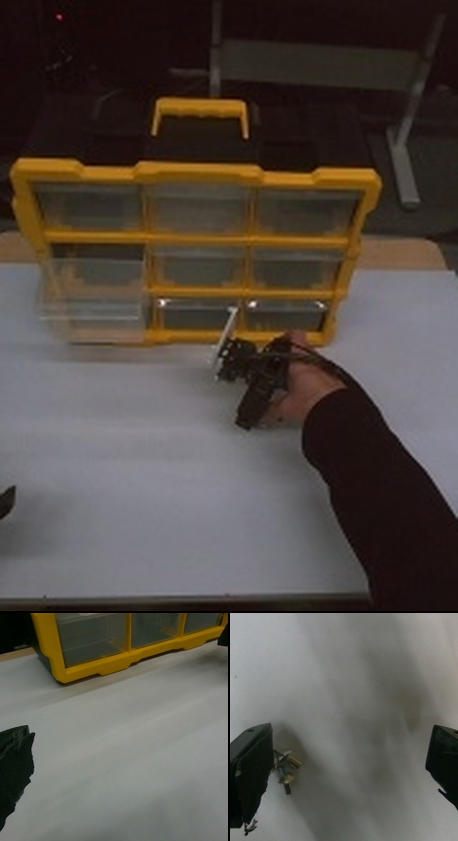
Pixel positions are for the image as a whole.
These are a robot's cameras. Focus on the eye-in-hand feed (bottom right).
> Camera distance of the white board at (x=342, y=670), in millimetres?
The depth is 109 mm.
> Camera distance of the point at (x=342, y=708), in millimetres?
The depth is 113 mm.
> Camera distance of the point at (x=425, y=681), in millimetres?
The depth is 122 mm.
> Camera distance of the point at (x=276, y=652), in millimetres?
The depth is 99 mm.
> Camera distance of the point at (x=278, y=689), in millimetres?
The depth is 103 mm.
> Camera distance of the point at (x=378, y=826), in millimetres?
The depth is 132 mm.
